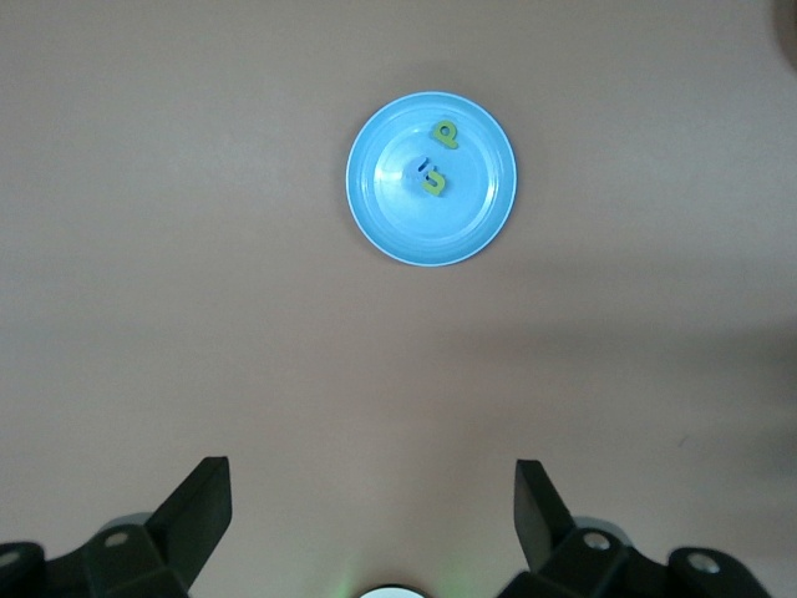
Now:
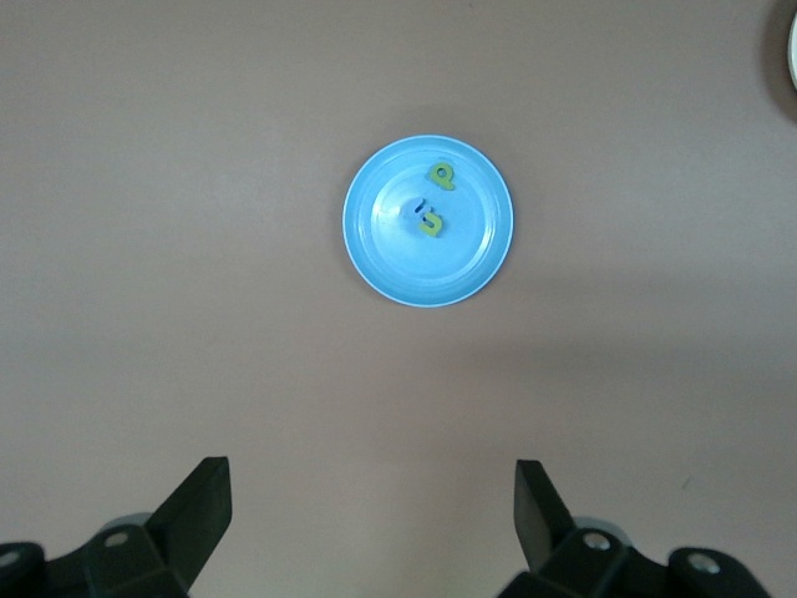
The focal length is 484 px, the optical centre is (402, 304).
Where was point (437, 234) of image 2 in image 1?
[440, 193]
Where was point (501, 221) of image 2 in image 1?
[504, 179]
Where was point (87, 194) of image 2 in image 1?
[90, 154]
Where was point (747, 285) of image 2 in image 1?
[749, 245]
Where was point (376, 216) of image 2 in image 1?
[379, 175]
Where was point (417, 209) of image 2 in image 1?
[421, 168]
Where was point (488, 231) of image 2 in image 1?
[491, 189]
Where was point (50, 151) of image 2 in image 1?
[50, 109]
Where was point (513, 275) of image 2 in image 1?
[516, 235]
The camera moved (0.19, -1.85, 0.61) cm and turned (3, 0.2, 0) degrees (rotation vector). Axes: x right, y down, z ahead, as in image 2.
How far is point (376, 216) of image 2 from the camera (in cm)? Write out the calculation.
Same point in image 1: (379, 175)
Lens distortion: small
Corrected for the turn = (379, 175) rotated by (-3, -0.2, 0) degrees = (378, 202)
Shift in y = 202 - 216 = -14 px
Pixels from centre = 202 - 304 = -102 px
Depth = (focal length · move down - pixels from centre · move ahead) / shift = (484 · (-1.85) - (-102) · 0.61) / (-14) = (-895.4 - (-62.22)) / (-14) = -833.18 / (-14) = 59.5 cm
